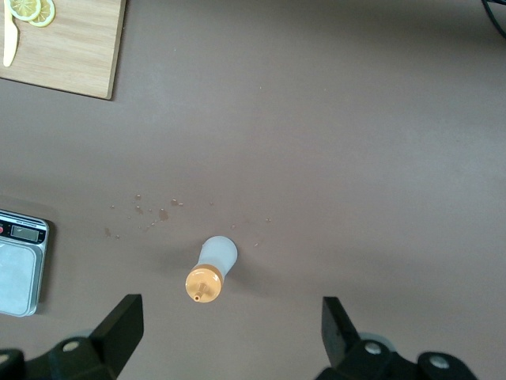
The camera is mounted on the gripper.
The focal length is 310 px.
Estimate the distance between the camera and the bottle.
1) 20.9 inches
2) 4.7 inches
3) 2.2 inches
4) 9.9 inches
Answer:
1)
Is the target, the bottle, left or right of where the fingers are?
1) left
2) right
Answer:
1)
